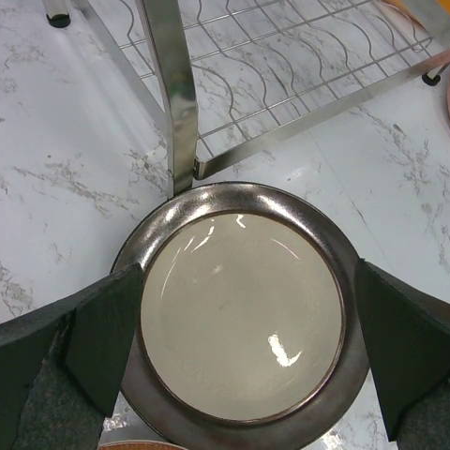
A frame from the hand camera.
The side offset from the fingertips to the metal plate seen at (184, 426) works out to 4.6 centimeters to the left.
The side offset from the fingertips to the rack leg seen at (61, 19) works out to 20.7 centimeters to the left.
The forward distance from the fingertips along the gripper's pointing direction to the rack leg seen at (61, 19) is 35.1 centimeters.
